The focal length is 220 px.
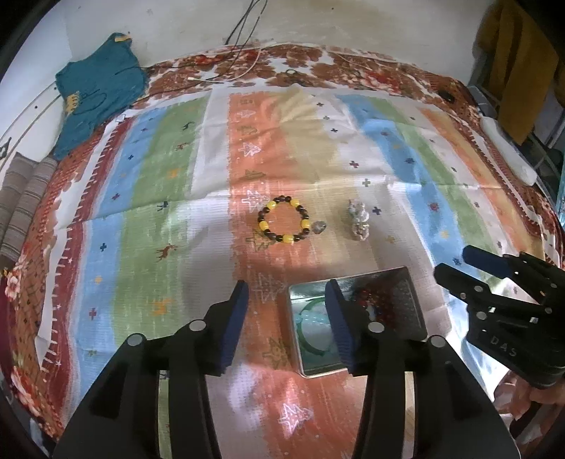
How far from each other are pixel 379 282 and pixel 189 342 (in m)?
0.234

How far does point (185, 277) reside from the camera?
25.4cm

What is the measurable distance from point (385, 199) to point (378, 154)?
127mm

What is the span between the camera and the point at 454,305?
0.252m

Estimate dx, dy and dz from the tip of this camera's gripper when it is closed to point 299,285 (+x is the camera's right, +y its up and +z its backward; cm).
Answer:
(1.3, -1.6, -7.3)

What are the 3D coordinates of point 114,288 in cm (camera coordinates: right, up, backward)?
(-24.8, -8.1, -23.4)

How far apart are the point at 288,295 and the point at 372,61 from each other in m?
0.996

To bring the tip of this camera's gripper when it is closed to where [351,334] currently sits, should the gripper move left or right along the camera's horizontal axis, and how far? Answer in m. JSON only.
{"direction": "right", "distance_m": 0.026}

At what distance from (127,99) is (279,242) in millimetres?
736

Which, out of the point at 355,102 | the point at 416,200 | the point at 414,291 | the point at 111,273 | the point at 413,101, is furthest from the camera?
the point at 413,101

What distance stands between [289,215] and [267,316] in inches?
5.88

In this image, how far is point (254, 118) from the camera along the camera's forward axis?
44.0 centimetres

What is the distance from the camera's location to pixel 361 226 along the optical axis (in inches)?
12.47

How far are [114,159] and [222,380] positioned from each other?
1.664 feet

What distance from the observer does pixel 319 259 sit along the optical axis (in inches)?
11.40

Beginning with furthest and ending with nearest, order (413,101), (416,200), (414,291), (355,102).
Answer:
(413,101) > (355,102) > (416,200) > (414,291)

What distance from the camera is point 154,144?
1.281 ft

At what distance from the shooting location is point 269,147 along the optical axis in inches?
15.56

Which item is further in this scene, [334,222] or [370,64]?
[370,64]

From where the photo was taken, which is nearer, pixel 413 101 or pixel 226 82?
pixel 226 82

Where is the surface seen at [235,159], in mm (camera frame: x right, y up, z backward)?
(-92, 133, -373)

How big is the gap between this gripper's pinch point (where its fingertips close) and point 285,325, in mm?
131

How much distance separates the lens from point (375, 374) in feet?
0.180

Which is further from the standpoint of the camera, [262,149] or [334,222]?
[262,149]

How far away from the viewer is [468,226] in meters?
0.338

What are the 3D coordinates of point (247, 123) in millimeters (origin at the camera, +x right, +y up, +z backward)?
(-86, 241, -430)

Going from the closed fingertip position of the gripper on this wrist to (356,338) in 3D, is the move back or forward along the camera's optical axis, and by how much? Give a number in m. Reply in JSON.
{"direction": "back", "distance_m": 0.057}
